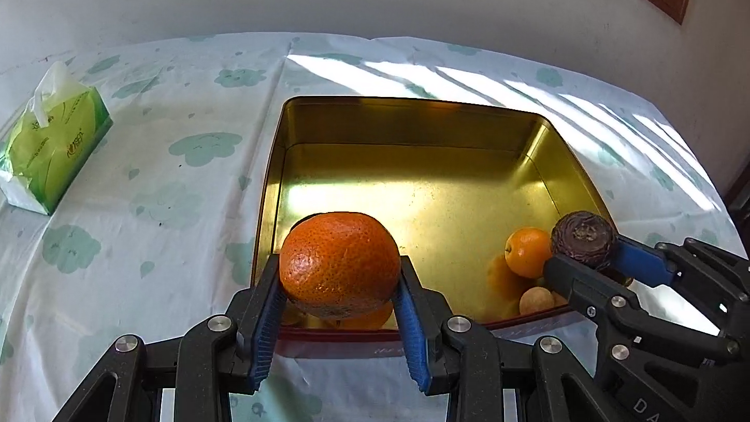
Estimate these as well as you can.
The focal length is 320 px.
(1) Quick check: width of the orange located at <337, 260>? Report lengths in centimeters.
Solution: 3.9 centimetres, roughly.
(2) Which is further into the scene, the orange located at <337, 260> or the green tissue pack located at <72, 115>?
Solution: It would be the green tissue pack.
